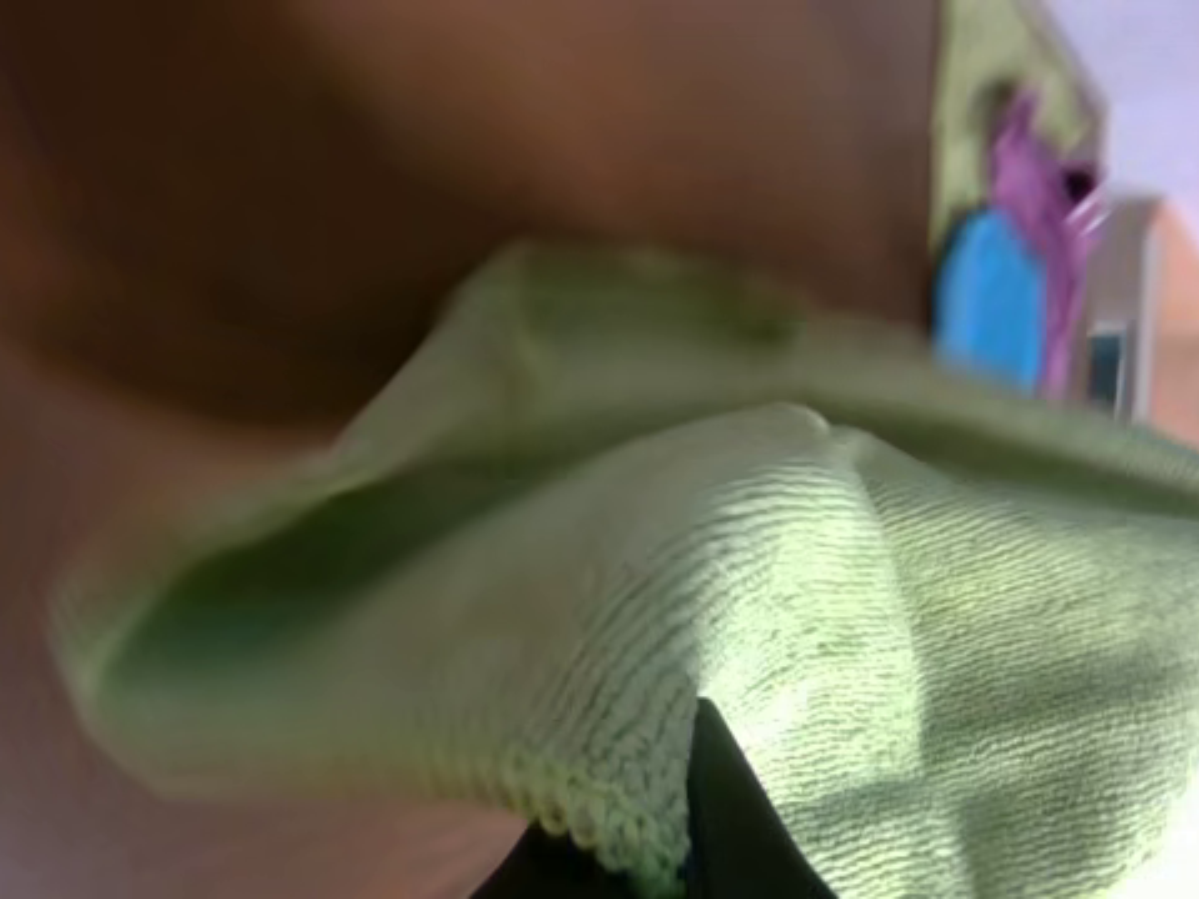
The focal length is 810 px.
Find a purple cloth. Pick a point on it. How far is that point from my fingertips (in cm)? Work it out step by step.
Where the fingertips would meet: pixel (644, 738), depth: about 9.5 cm
Purple cloth: pixel (1055, 216), depth: about 64.6 cm
Ahead = object depth - fingertip depth = 64.6 - 9.5 = 55.1 cm
Right of the fingertips: about 32.4 cm
Down from the fingertips: about -22.2 cm
Distance = sqrt(ahead^2 + right^2 + down^2) = sqrt(55.1^2 + 32.4^2 + (-22.2)^2) = 67.7 cm
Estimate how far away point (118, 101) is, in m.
0.191
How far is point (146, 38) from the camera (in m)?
0.194
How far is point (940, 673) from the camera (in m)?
0.183
